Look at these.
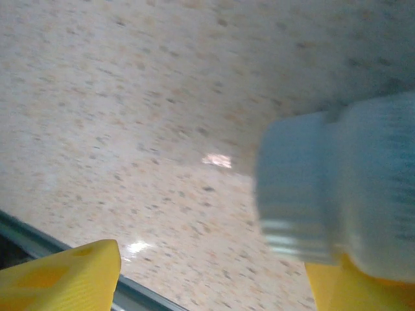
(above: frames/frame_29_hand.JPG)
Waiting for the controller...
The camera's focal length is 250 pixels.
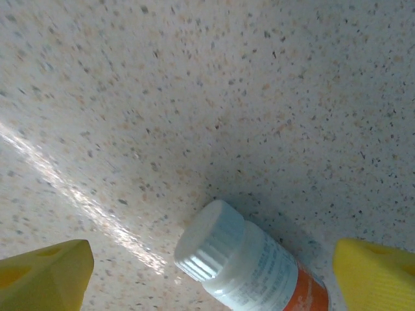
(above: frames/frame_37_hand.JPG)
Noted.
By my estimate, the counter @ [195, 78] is 147 mm from the camera.
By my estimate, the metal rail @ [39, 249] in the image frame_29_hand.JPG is 291 mm from the camera.
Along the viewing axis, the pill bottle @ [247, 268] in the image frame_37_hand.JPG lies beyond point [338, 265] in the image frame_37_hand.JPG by 29 mm.
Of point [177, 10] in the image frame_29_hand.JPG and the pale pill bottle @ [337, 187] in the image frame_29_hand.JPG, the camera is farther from point [177, 10] in the image frame_29_hand.JPG.
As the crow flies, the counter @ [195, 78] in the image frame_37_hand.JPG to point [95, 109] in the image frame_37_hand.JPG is 60 mm.
